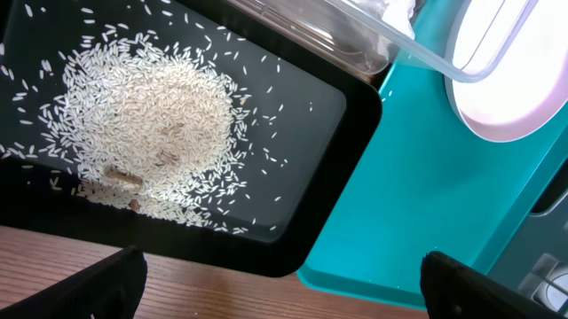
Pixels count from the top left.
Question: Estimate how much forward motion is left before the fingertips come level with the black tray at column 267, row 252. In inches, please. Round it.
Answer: It's 6 inches.

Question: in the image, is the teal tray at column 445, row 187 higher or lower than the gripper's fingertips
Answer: The teal tray at column 445, row 187 is higher in the image.

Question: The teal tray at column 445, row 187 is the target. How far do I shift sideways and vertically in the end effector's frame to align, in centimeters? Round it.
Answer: The alignment correction needed for the teal tray at column 445, row 187 in the gripper frame is 19 centimeters to the right and 11 centimeters down.

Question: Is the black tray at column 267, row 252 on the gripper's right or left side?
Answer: My answer: left.

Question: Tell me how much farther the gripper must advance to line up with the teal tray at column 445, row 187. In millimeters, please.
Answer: 222 millimeters.

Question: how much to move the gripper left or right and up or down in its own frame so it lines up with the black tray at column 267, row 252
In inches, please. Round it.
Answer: It's 1 inch to the left and 5 inches down in the gripper's frame.

